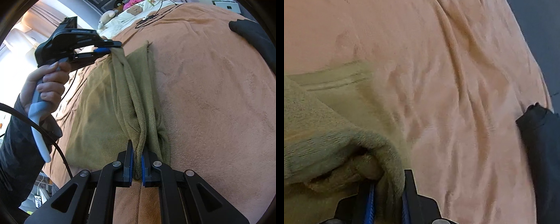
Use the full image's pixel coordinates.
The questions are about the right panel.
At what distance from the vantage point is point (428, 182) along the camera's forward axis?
19.6 centimetres

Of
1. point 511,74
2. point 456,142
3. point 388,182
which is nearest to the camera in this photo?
point 388,182

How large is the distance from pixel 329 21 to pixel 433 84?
0.114 meters

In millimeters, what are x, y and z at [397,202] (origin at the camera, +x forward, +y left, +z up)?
(97, 9, -37)

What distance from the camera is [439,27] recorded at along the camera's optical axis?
0.924 ft

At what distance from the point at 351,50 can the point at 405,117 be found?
0.232 feet

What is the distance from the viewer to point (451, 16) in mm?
308

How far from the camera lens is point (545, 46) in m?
1.133

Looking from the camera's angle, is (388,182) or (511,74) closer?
(388,182)

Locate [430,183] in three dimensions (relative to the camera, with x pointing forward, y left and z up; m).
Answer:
(0.197, -0.008, -0.058)

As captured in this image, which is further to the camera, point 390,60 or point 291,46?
point 390,60

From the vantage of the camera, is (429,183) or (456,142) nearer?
(429,183)

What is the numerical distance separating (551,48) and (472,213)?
116.4cm

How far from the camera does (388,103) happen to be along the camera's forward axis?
0.193 meters

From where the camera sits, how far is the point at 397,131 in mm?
179

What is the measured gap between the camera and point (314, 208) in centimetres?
11.9

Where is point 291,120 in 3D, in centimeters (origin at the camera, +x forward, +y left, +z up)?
(9.7, 5.6, -0.4)

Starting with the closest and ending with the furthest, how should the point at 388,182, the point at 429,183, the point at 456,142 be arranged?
the point at 388,182 → the point at 429,183 → the point at 456,142

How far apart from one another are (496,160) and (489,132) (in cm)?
3.2

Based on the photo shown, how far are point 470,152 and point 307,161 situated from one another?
183mm

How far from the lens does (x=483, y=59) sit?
31.5 cm

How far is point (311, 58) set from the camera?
165mm
